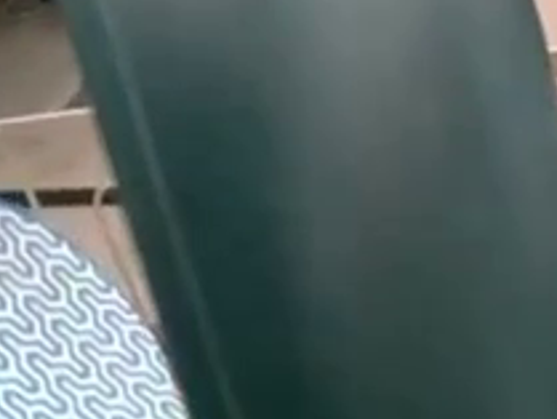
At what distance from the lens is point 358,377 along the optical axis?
0.173 ft

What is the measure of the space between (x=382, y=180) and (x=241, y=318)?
0.46 inches

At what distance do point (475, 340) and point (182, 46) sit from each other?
1.00 inches

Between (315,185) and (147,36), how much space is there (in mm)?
13

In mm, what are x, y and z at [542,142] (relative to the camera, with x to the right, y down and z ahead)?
(19, -5, 60)

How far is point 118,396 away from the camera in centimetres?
30.4

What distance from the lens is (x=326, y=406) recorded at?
53mm

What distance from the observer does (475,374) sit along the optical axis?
5.5 centimetres

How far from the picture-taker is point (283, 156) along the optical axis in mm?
52

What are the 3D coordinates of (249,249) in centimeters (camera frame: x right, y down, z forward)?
(-0.1, 0.2, 5.2)

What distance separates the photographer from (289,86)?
52mm

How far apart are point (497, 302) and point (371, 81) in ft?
0.054

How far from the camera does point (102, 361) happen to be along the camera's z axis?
0.993 feet

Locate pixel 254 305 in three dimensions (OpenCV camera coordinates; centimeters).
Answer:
(-0.1, 0.6, 5.2)

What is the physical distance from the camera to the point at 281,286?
52 mm

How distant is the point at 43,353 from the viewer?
28.9 centimetres
